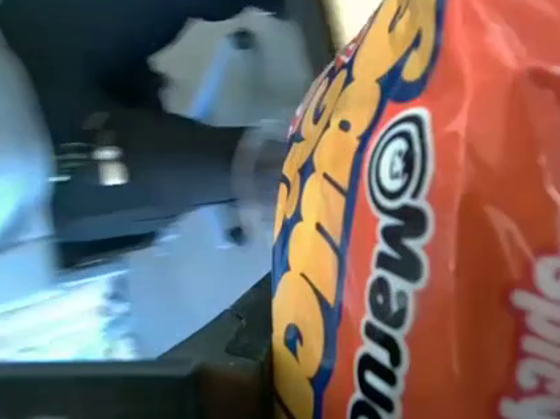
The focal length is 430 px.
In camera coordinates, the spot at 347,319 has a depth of 5.6 cm.
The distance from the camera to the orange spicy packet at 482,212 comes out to 4.7 cm.
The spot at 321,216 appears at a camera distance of 6.4 cm.
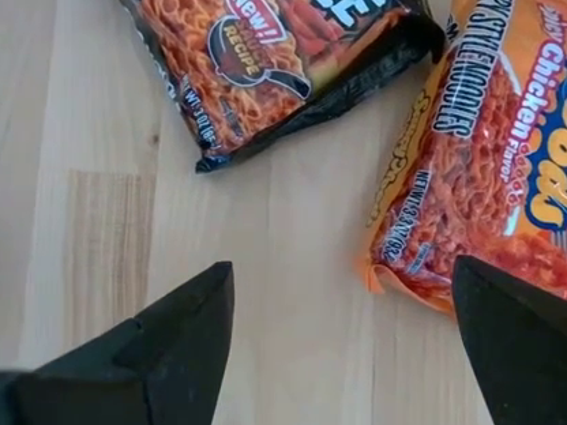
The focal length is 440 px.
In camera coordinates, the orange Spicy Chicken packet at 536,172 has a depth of 15.0 cm.
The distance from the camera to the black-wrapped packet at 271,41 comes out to 15.6 cm.
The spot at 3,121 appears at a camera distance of 16.8 cm.
